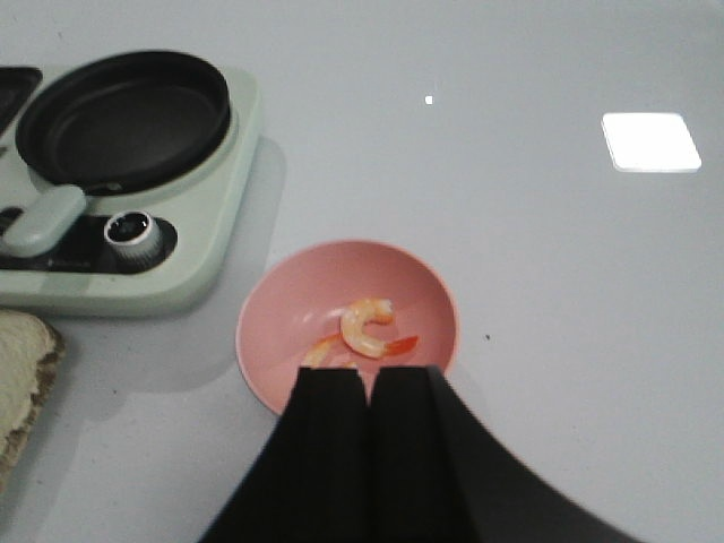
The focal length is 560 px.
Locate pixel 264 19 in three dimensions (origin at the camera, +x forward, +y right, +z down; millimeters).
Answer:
(662, -111, -282)

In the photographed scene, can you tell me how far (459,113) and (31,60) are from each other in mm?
483

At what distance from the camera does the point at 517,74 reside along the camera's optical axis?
570mm

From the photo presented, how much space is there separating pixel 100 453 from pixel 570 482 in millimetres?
290

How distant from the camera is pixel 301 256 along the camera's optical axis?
37.0 cm

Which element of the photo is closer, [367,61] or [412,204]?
[412,204]

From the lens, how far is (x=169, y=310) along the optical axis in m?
0.38

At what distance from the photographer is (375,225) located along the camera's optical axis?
458 millimetres

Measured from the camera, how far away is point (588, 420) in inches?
13.84

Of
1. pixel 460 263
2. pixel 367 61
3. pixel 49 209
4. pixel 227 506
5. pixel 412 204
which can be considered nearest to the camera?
pixel 227 506

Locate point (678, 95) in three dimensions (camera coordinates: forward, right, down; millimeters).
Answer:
(535, 305, -155)

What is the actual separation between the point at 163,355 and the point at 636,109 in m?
0.47

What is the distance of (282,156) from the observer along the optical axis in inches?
20.27

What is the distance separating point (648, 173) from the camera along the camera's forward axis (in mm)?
477

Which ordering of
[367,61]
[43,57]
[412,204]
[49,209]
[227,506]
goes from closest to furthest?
[227,506], [49,209], [412,204], [367,61], [43,57]

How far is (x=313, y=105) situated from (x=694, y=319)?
0.38 m

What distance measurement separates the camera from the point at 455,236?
446mm

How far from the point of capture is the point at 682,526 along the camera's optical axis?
313 millimetres

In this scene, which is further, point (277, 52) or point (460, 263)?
point (277, 52)

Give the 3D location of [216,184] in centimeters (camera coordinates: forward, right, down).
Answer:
(41.6, -10.6, -5.5)

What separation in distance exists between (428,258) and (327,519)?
0.37 meters

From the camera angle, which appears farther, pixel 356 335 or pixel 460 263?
pixel 460 263
